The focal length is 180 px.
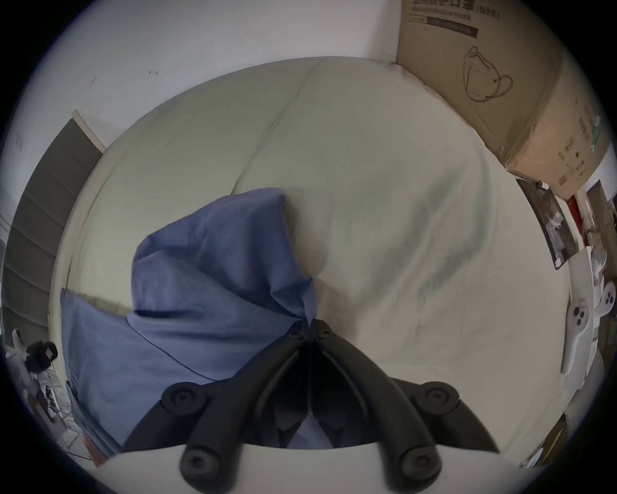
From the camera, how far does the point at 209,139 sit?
0.206 meters

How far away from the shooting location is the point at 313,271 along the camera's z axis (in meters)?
0.125

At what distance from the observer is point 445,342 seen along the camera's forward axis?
96 millimetres

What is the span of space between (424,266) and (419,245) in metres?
0.017

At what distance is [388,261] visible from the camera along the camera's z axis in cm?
12.3

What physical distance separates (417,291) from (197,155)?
0.939 feet

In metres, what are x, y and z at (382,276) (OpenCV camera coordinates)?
(0.052, 0.020, 0.120)

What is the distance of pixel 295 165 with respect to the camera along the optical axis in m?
0.165

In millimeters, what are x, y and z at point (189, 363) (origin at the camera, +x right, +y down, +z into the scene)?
(-94, 91, 104)

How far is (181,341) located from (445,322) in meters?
0.201

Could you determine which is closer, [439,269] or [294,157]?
[439,269]

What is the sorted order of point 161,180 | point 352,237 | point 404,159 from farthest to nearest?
point 161,180
point 404,159
point 352,237

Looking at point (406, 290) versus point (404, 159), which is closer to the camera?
point (406, 290)

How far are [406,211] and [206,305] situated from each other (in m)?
0.173

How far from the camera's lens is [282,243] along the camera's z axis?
0.127m

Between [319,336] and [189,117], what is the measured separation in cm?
44.8

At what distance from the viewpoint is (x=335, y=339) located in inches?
3.21

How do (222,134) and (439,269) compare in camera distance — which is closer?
(439,269)

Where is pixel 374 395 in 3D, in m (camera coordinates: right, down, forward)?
(0.022, 0.050, 0.045)

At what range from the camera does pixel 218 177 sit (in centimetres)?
17.0

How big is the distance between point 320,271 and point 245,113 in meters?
0.269

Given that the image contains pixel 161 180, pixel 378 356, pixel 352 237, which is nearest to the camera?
pixel 378 356

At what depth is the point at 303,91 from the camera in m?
0.241
